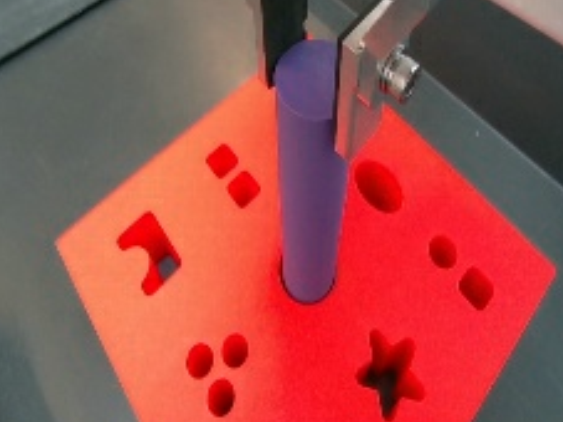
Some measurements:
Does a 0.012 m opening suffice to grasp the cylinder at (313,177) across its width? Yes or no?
no

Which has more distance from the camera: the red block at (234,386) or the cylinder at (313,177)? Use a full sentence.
Comparing the cylinder at (313,177) with the red block at (234,386), the object at greater depth is the red block.

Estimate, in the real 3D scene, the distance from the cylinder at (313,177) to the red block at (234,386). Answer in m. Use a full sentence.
The direct distance between the cylinder at (313,177) and the red block at (234,386) works out to 0.106 m.

